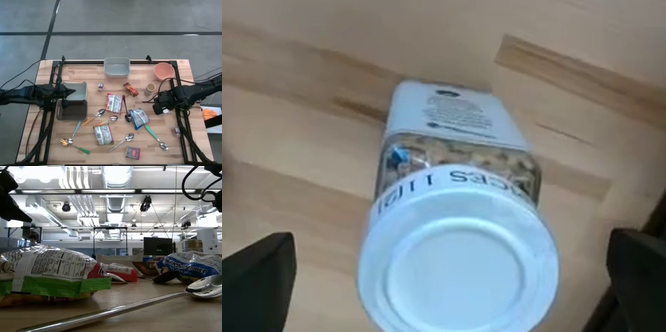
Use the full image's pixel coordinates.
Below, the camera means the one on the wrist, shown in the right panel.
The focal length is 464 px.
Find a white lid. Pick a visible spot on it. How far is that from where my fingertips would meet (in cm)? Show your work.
Where the fingertips would meet: at (465, 257), depth ≈ 10.9 cm
White lid: at (456, 273), depth ≈ 9.9 cm
Forward = object depth - fingertip depth = 9.9 - 10.9 = -1.0 cm
Right of the fingertips ≈ -0.3 cm
Down from the fingertips ≈ 0.2 cm
Distance = √(forward² + right² + down²) = √((-1.0)² + (-0.3)² + 0.2²) = 1.1 cm
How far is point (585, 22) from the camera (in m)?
0.18
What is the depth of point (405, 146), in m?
0.12
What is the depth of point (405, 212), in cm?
9.4
